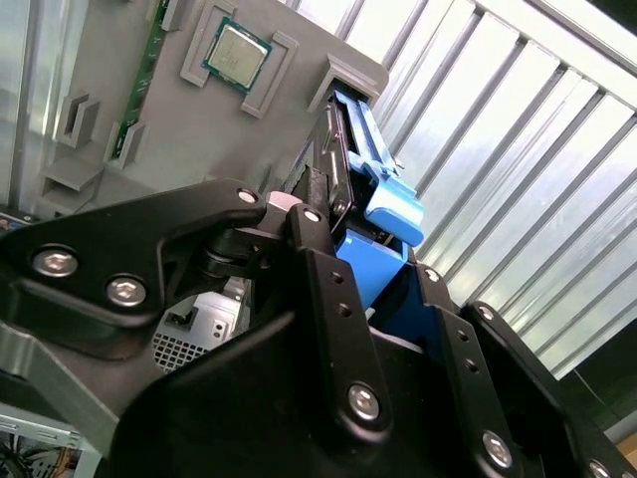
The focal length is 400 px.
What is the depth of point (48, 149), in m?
0.326
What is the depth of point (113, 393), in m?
0.062
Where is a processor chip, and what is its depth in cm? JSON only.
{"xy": [235, 59], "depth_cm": 27.2}
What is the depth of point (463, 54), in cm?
29.0
